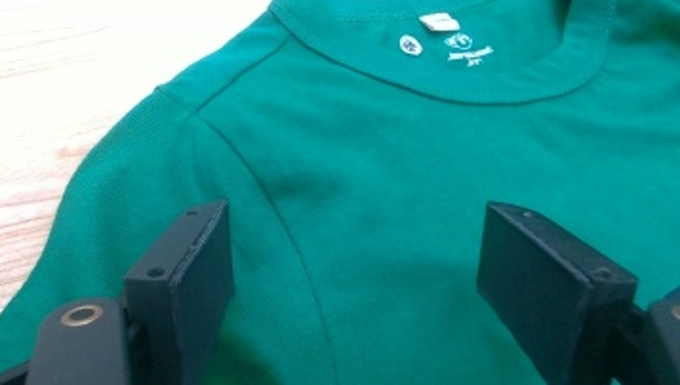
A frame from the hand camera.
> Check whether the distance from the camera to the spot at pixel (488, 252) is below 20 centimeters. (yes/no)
yes
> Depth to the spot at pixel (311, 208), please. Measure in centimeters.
Around 12.2 centimeters.
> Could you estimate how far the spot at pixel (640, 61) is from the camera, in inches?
Approximately 7.5 inches.
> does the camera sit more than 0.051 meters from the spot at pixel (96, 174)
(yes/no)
yes
